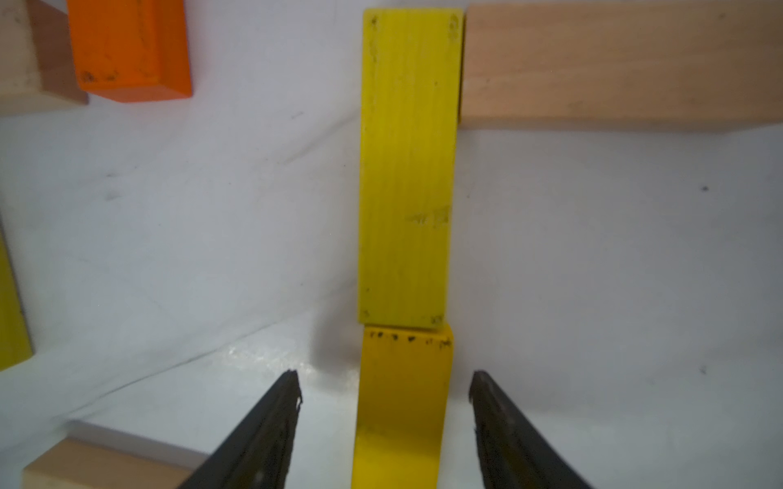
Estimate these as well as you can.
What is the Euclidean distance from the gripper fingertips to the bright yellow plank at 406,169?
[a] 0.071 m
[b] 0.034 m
a

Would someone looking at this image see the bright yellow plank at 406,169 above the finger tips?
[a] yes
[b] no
a

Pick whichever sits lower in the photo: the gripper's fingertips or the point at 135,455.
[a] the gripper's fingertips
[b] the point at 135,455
b

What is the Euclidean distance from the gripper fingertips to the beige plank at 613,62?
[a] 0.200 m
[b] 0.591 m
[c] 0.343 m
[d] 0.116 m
d

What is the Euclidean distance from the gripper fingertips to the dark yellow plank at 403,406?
0.009 m

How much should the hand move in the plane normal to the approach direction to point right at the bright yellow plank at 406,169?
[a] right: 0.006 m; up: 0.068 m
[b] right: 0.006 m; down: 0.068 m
a

